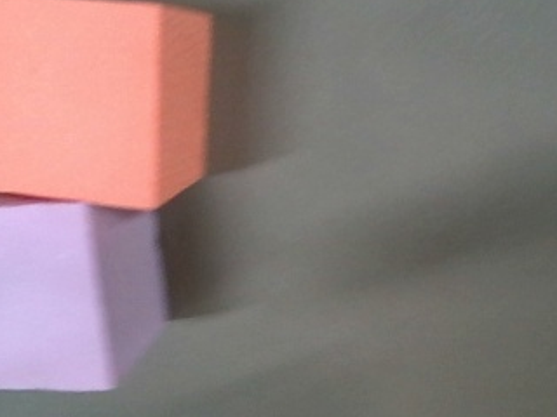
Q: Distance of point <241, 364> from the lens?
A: 277 millimeters
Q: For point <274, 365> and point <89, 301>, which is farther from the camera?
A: point <274, 365>
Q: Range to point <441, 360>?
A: 264 millimeters
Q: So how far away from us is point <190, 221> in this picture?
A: 266 millimeters
